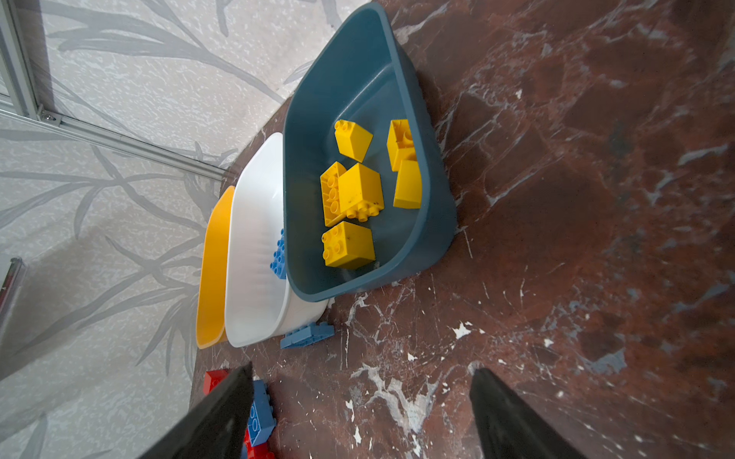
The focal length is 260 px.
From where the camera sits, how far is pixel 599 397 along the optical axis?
0.430 feet

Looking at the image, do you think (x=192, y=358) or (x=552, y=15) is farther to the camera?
(x=192, y=358)

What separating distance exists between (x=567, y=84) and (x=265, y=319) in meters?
0.392

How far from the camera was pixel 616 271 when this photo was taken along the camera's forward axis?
135 mm

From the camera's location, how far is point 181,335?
2.295 feet

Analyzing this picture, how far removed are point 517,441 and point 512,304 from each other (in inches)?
4.54

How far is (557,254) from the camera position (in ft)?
0.506

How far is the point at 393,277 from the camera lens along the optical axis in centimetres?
19.6

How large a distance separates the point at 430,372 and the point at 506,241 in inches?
4.22

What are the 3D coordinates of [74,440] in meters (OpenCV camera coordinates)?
(-0.597, 0.413, 0.542)

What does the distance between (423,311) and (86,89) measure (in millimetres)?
780

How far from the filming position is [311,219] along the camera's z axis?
11.30 inches

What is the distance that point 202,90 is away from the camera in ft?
1.795

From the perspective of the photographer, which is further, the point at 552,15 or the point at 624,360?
the point at 552,15

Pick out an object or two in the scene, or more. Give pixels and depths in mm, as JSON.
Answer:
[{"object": "teal tub", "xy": [358, 79], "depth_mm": 303}]

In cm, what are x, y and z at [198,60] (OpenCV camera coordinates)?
(-29.9, -30.1, 48.5)

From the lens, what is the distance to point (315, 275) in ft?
0.848

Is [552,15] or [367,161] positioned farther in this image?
[367,161]
